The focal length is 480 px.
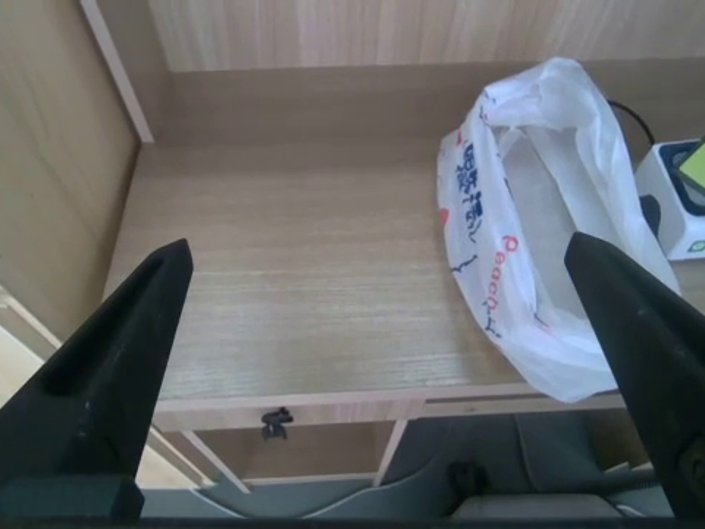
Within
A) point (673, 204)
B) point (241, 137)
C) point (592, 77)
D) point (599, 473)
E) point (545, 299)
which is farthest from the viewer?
point (599, 473)

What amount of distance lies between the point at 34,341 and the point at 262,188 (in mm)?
275

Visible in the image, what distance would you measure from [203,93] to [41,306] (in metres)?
0.37

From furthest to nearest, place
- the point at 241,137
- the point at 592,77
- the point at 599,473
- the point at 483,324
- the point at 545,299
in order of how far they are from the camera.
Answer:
1. the point at 599,473
2. the point at 592,77
3. the point at 241,137
4. the point at 483,324
5. the point at 545,299

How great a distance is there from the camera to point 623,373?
11.2cm

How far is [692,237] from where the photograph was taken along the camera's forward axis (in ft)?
1.64

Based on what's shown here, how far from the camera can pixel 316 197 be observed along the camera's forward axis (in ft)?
1.82

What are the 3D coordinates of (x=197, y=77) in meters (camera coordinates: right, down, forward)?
(-0.217, -0.260, 0.671)

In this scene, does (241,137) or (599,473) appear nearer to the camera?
(241,137)

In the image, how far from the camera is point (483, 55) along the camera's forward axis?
2.297ft

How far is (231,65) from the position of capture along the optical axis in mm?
673

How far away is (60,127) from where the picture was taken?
17.27 inches

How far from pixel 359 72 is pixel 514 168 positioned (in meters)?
0.26

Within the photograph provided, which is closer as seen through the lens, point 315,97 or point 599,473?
point 315,97

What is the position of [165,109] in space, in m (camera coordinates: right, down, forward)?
(-0.247, -0.203, 0.631)

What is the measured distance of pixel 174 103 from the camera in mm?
637

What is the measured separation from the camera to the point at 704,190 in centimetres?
48.4

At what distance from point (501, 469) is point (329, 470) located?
0.39m

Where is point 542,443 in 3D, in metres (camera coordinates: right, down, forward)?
(0.428, 0.406, 1.111)

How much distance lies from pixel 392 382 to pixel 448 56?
48.8cm

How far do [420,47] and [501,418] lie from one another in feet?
2.74

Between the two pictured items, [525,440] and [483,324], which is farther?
[525,440]

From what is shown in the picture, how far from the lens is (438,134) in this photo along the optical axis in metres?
0.62
